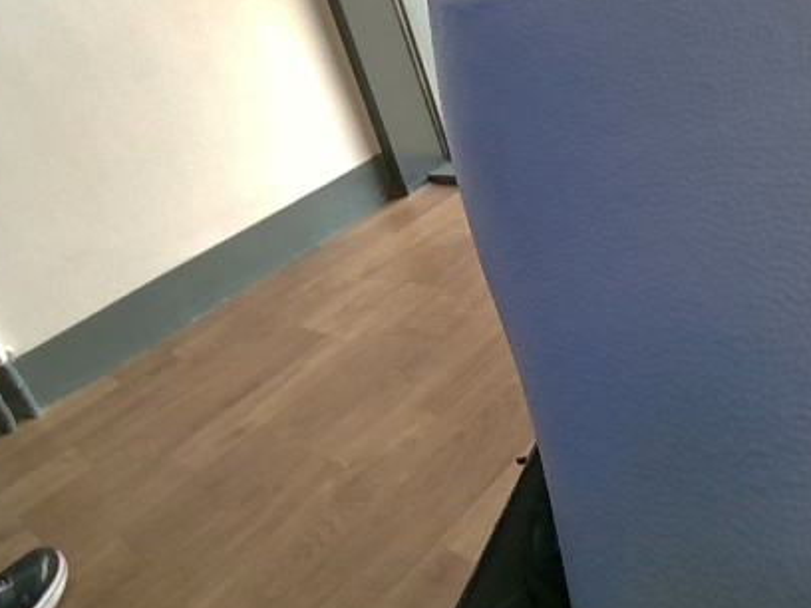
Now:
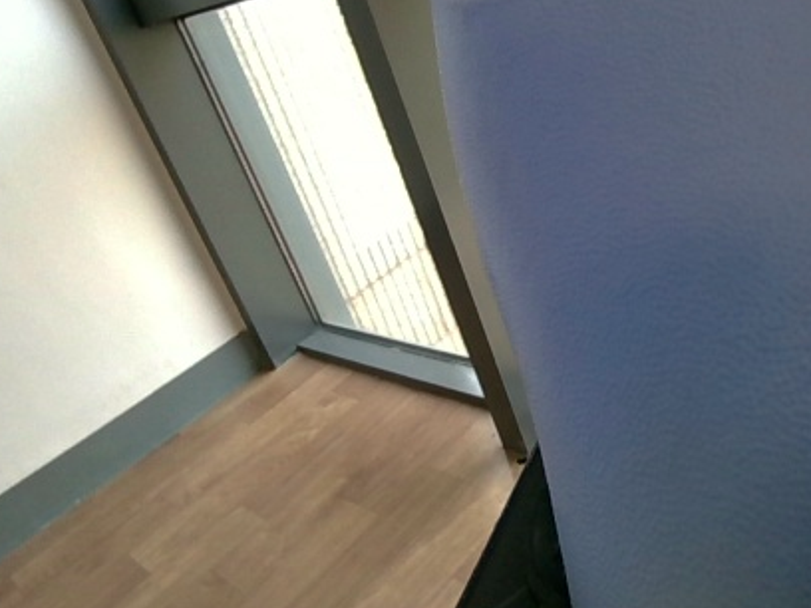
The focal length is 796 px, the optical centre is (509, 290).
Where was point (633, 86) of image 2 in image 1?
moved
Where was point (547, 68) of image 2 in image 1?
moved
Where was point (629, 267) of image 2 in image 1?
moved
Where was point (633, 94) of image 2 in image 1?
moved
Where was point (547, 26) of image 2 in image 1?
moved
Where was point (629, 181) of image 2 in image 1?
moved
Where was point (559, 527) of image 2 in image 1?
on the gripper
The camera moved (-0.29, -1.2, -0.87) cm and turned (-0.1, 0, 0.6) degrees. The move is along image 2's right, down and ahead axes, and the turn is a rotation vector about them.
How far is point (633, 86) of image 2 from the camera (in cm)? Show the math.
Match in image 1: it moved, so can't triangulate
Estimated depth ≈ 6.8 cm
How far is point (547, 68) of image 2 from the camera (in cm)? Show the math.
Match in image 1: it moved, so can't triangulate
Estimated depth ≈ 6.9 cm
